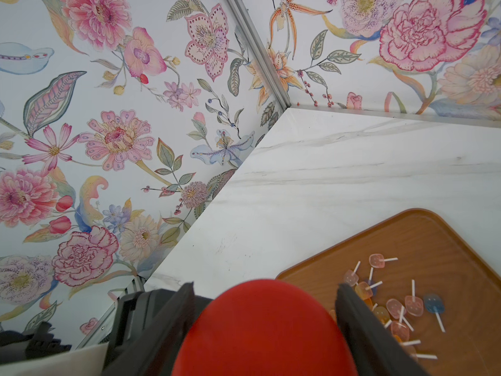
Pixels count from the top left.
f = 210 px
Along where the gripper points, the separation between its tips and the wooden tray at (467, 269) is 143 mm.
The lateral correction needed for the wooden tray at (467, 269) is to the right.
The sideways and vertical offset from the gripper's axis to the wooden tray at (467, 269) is 270 mm right and 140 mm down.
